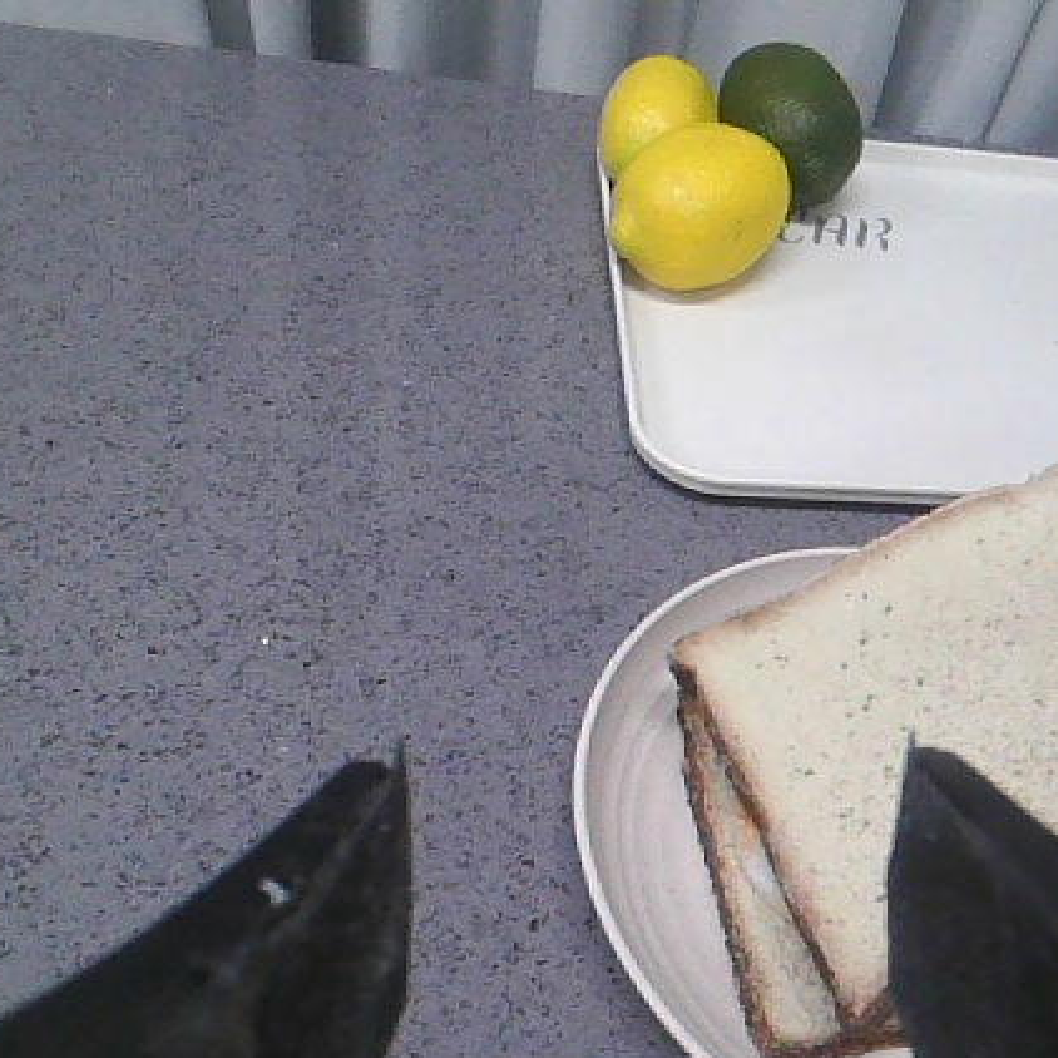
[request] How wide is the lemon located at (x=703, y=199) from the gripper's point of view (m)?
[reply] Approximately 0.074 m
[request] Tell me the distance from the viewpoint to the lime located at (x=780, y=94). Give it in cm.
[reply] Approximately 54.6 cm
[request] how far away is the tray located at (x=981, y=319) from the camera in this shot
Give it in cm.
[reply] Approximately 55.8 cm
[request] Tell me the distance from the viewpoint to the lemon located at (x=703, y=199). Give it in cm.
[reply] Approximately 49.2 cm
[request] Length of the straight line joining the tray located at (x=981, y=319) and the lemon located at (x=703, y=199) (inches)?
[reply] Approximately 5.9 in
